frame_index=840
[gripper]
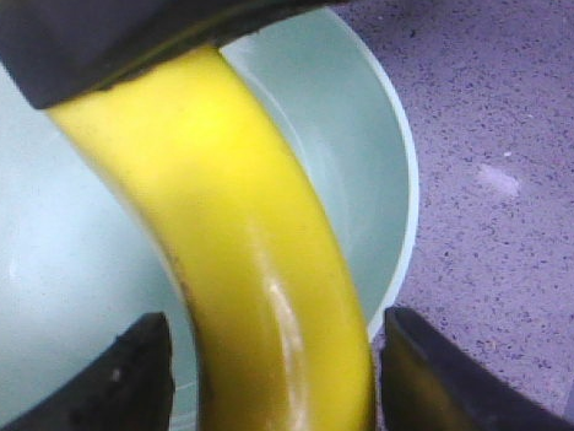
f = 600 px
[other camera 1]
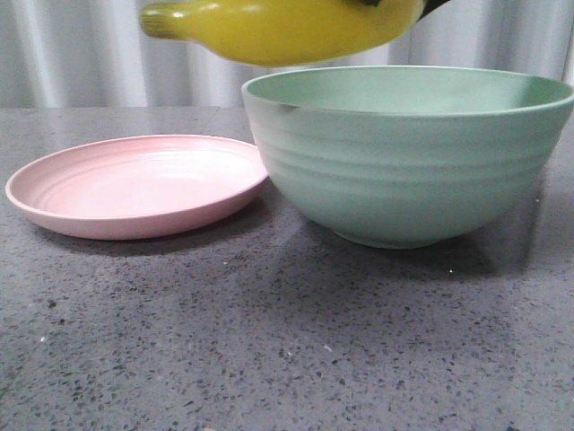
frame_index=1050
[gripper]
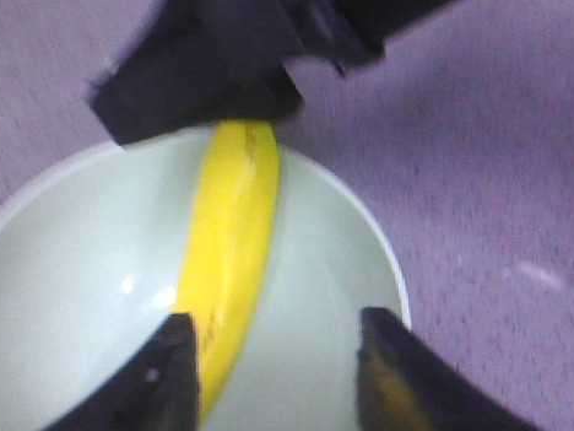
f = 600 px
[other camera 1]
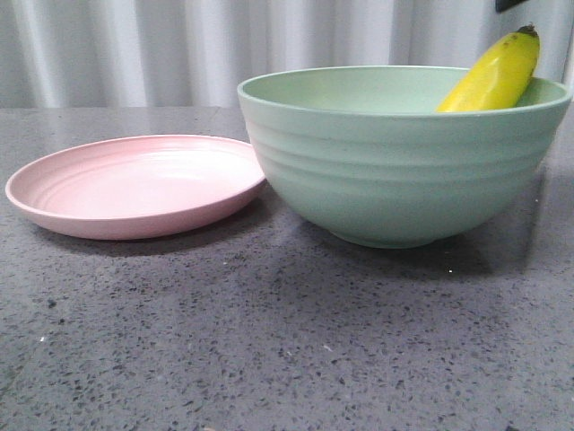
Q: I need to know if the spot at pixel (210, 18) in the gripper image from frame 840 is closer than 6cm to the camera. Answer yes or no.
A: No.
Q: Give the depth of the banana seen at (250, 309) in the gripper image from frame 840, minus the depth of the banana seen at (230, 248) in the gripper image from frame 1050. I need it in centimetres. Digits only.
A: -20.2
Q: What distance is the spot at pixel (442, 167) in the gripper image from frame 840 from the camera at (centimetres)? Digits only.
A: 32.6
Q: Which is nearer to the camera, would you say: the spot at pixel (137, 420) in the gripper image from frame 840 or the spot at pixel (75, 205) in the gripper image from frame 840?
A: spot at pixel (137, 420) in the gripper image from frame 840
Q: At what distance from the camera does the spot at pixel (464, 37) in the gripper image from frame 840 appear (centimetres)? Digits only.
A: 36.8
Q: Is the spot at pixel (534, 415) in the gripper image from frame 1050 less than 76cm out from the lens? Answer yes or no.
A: Yes.
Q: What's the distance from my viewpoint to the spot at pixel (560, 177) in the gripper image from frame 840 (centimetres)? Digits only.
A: 33.3
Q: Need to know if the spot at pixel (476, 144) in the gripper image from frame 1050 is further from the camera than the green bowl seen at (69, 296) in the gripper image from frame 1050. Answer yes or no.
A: Yes.
